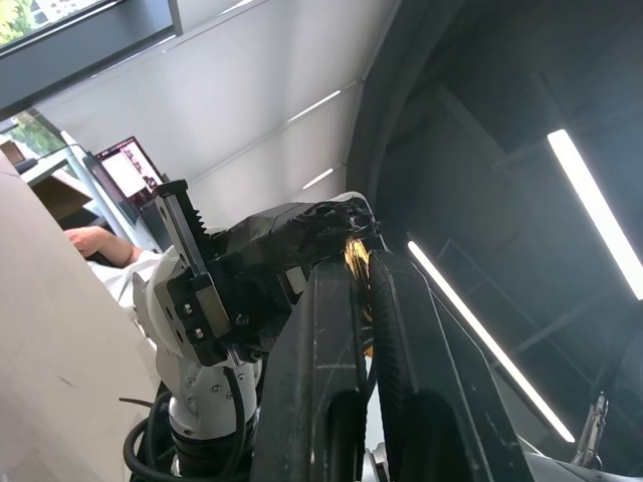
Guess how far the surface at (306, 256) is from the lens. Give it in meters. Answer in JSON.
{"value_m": 0.124}

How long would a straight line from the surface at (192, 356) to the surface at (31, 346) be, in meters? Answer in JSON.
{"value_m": 0.268}

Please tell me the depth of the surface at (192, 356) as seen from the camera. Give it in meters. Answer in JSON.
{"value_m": 0.163}

